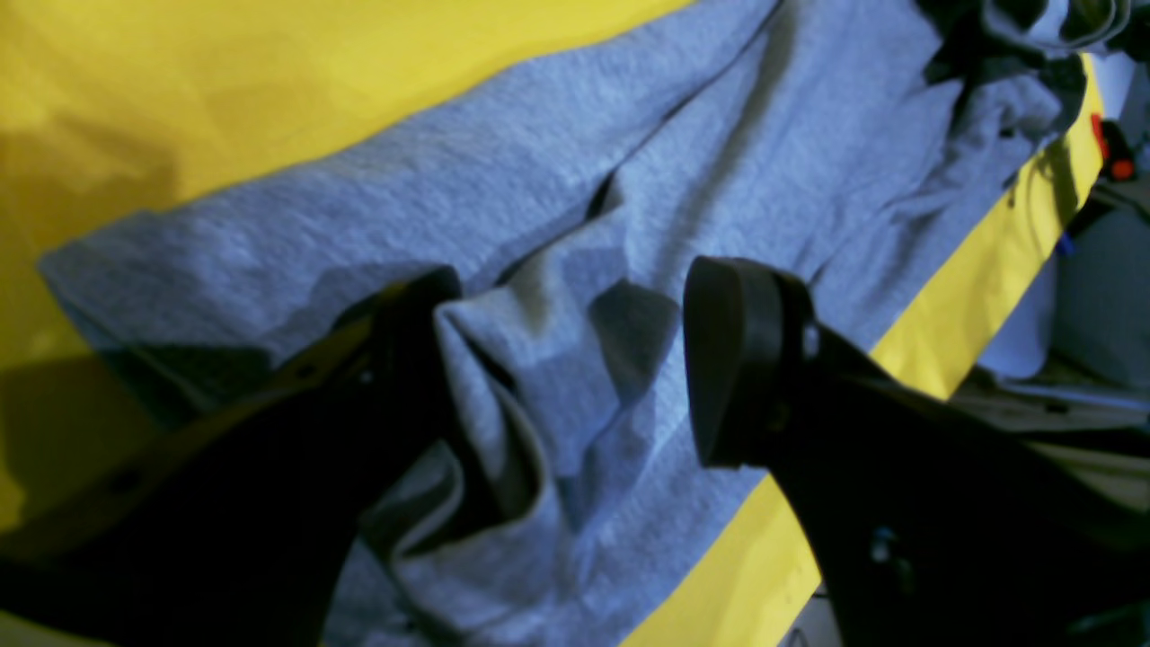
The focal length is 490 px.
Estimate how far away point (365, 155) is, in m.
0.126
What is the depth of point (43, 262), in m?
0.084
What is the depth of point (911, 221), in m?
0.258
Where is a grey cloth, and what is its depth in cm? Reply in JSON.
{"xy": [765, 136], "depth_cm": 18.8}
